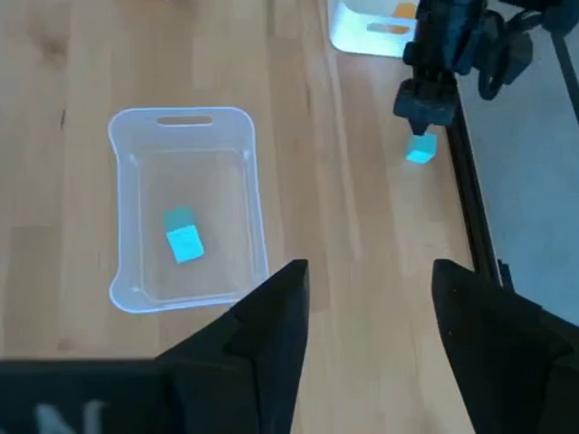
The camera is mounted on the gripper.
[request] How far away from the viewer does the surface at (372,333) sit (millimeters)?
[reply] 452 mm
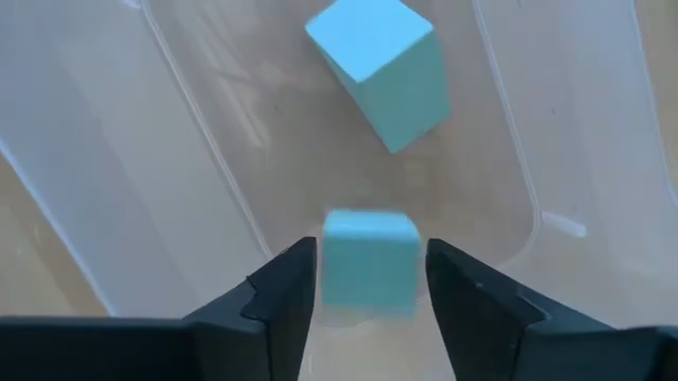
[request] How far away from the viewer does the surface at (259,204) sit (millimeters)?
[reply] 147 mm
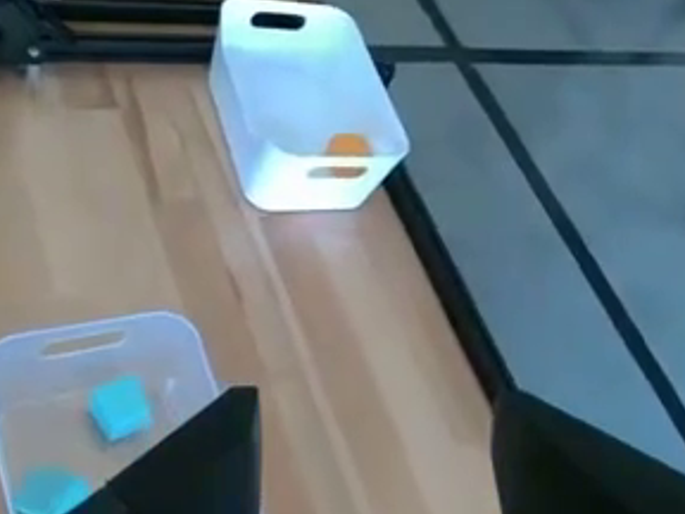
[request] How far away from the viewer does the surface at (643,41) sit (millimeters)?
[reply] 3119 mm
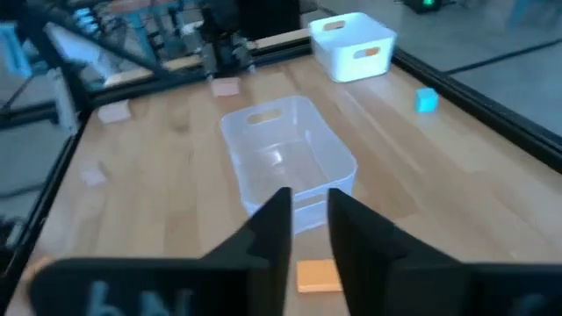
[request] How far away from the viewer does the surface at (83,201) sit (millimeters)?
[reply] 452 mm
